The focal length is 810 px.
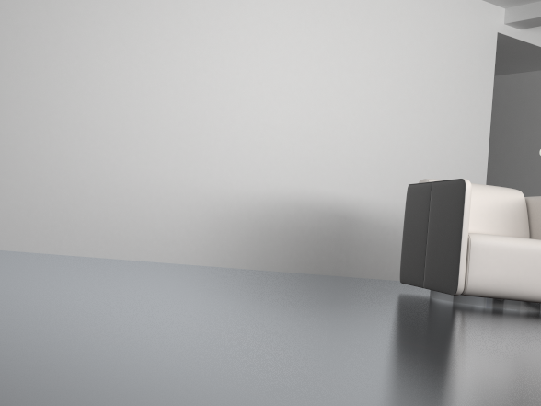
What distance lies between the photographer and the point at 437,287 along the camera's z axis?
4.48 metres

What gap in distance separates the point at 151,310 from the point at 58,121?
2763mm

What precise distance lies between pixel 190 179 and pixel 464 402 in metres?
4.08

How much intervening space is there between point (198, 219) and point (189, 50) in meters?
1.14

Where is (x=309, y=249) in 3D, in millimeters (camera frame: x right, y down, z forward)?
(288, 342, 6030)

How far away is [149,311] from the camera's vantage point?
2.40 metres

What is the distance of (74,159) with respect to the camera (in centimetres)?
497

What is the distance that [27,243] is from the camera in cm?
482

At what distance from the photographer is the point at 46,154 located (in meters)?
4.86

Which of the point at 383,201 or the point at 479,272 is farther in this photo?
the point at 383,201

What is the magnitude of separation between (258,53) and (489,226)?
2.02m

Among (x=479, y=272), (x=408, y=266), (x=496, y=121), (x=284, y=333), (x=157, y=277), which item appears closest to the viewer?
(x=284, y=333)

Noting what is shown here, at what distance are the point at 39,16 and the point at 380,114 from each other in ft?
9.22

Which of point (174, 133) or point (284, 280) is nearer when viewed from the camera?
point (284, 280)

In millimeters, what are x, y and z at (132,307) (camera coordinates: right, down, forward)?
(-414, 311, 2448)

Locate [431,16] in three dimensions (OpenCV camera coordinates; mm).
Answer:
(1347, -1565, 6701)

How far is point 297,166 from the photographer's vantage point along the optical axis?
595 centimetres

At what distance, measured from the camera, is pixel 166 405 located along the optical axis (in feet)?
3.95

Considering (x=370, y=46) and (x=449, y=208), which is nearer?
(x=449, y=208)

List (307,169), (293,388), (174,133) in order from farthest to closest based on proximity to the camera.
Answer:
(307,169) > (174,133) > (293,388)

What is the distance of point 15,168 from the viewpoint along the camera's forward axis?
476 cm

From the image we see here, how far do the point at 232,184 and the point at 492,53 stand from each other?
2.97m

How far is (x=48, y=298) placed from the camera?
2447 mm
